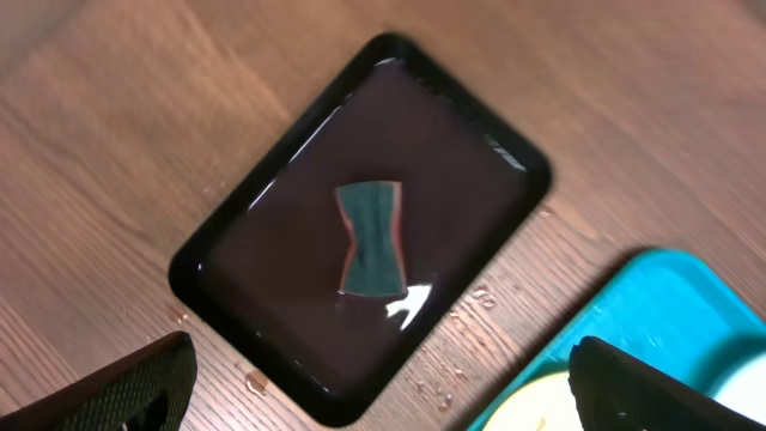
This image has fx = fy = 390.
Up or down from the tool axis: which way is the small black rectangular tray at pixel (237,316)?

Down.

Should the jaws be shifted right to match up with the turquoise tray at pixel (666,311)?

Yes.

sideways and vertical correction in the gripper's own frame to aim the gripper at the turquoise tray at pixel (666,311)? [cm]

Right by 25 centimetres and down by 15 centimetres.

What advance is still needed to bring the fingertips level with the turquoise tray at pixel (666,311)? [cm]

20 centimetres.

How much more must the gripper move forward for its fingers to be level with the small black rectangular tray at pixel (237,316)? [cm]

18 centimetres.

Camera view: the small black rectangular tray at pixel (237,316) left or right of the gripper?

Left.

